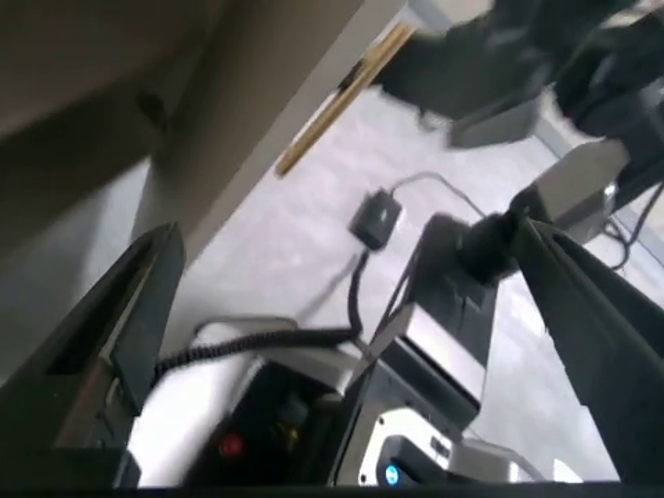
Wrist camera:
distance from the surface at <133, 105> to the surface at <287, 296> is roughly 0.508 m
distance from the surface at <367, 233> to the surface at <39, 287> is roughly 0.813 m
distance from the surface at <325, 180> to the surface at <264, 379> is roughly 0.777 m
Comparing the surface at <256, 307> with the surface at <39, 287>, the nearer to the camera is the surface at <39, 287>.
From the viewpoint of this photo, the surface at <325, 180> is 1.301 m away.
